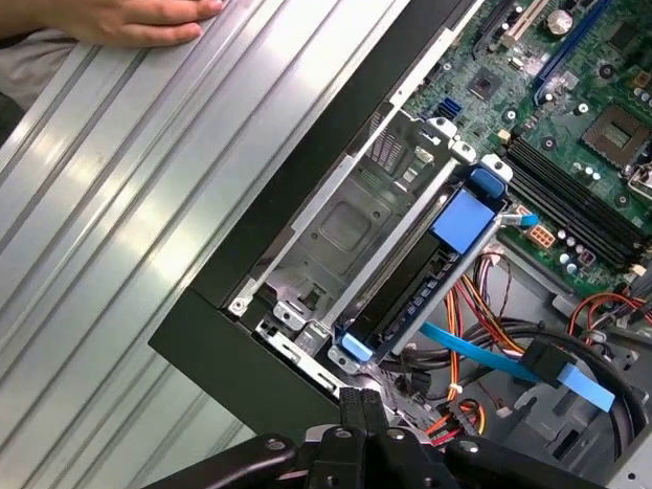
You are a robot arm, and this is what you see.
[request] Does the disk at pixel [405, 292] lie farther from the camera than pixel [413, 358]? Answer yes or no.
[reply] no
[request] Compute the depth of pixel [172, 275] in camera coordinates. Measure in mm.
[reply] ~383 millimetres
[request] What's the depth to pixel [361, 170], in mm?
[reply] ~366 millimetres
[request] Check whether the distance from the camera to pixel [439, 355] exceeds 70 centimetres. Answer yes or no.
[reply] no
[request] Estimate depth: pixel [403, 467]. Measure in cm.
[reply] ~9.0 centimetres
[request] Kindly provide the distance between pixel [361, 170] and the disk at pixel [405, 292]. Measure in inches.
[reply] ~7.0 inches
